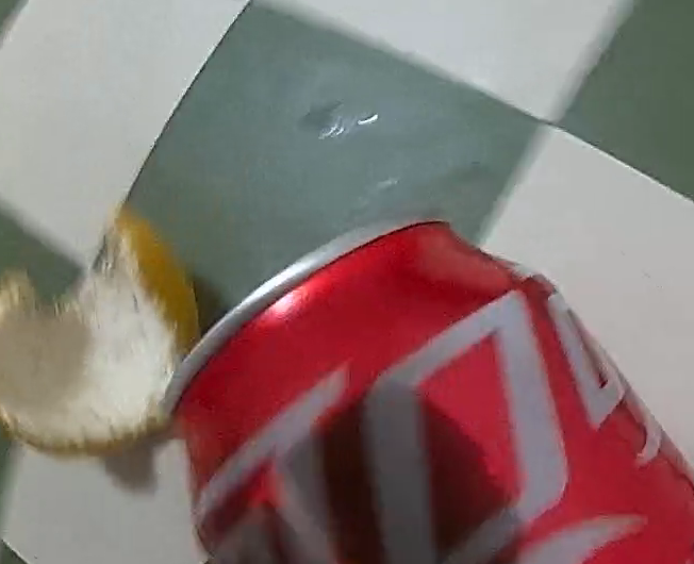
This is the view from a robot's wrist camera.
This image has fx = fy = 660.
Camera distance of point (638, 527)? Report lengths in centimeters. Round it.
Approximately 7cm
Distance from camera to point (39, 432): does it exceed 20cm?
No
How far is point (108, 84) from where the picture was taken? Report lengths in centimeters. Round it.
Approximately 16cm
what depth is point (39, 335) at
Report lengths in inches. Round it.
Approximately 5in
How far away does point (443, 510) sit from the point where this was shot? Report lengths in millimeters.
Approximately 68mm
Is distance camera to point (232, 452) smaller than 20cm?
Yes
